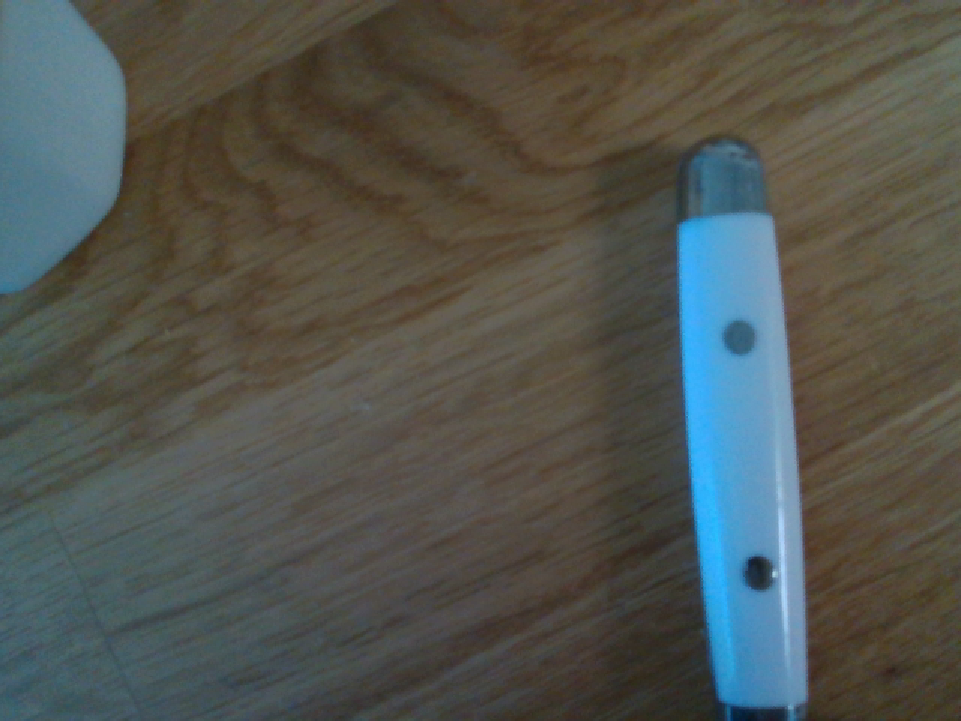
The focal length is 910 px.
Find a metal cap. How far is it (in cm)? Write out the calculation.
Position in the image: (726, 181)
Opposite edges: (679, 181), (761, 172)
Apparent span = sqrt((761 - 679)^2 + (181 - 172)^2) = 82 px
Physical span: about 1.2 cm
Distance from the camera = focal length * physical span / apparent span = 910 * 1.2 / 82 = 13.3 cm
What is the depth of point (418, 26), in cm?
16.2
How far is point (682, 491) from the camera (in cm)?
15.1
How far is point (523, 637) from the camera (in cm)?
15.2
